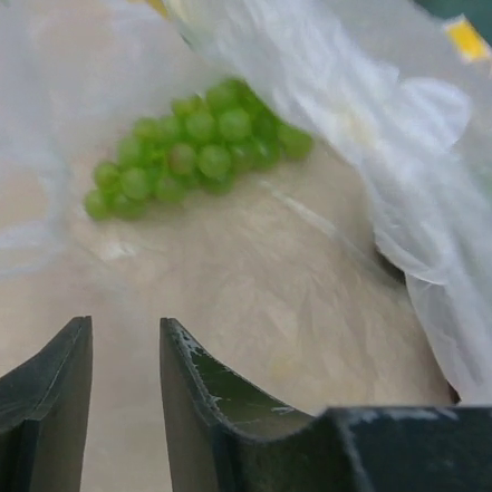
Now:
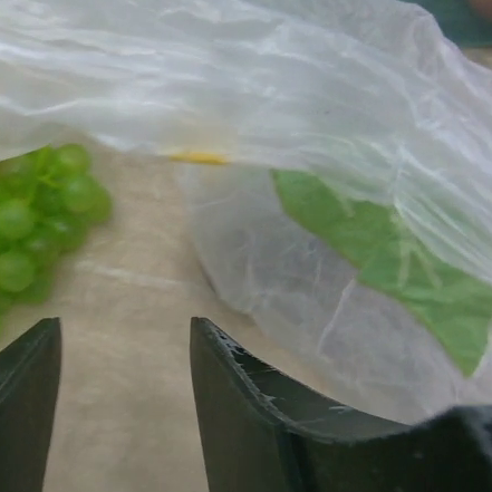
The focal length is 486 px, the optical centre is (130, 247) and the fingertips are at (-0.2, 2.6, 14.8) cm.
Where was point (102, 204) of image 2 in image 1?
[304, 146]
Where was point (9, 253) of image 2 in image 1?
[217, 147]
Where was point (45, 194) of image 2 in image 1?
[265, 118]
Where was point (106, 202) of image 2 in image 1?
[308, 146]
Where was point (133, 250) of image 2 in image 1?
[310, 190]
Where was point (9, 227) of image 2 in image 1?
[227, 128]
